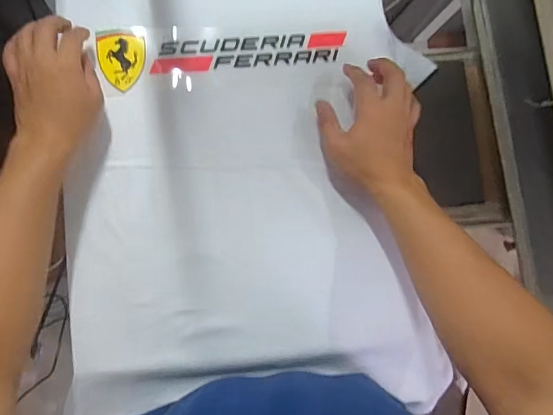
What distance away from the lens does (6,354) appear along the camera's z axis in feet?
1.026

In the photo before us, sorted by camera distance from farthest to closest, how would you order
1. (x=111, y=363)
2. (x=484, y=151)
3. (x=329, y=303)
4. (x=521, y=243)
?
(x=484, y=151), (x=521, y=243), (x=329, y=303), (x=111, y=363)

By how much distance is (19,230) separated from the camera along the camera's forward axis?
360 millimetres

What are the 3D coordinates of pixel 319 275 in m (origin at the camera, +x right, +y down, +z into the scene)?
(0.049, 0.078, 0.515)

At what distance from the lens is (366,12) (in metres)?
0.557

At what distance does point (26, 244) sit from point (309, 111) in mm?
347

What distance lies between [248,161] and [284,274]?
141mm

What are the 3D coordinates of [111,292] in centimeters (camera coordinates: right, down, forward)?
(-18.3, 9.4, 46.3)

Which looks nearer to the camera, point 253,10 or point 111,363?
point 111,363

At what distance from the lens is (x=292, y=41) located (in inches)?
21.28

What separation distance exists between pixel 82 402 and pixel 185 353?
122mm

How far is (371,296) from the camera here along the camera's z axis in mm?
519

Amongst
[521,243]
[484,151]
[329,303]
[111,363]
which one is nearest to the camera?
[111,363]

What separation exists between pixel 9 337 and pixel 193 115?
0.304 meters

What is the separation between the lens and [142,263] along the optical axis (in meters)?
0.478

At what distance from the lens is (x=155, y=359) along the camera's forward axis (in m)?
0.472

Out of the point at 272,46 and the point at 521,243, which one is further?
the point at 521,243

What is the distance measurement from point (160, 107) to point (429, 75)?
416 millimetres

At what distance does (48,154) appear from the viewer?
39.8 centimetres

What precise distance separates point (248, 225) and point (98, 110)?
21.5 cm

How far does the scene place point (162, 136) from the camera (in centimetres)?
50.0

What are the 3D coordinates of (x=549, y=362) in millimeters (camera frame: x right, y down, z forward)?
(203, 115, 349)

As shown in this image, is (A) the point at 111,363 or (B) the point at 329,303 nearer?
(A) the point at 111,363
